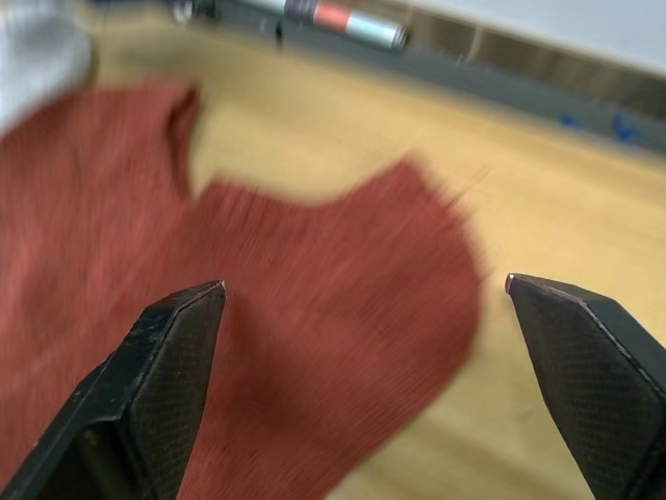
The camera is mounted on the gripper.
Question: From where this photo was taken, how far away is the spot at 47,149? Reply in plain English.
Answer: The estimated depth of the spot at 47,149 from the camera is 152 mm.

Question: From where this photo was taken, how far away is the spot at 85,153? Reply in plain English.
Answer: The estimated depth of the spot at 85,153 from the camera is 148 mm.

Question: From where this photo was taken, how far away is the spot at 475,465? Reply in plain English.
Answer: The estimated depth of the spot at 475,465 from the camera is 92 mm.

